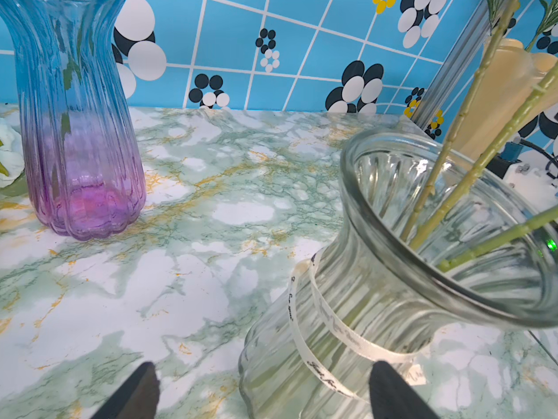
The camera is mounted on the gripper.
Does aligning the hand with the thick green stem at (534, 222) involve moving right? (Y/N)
Y
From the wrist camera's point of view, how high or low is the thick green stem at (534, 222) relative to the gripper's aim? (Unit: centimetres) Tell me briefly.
The thick green stem at (534, 222) is 2.5 cm up.
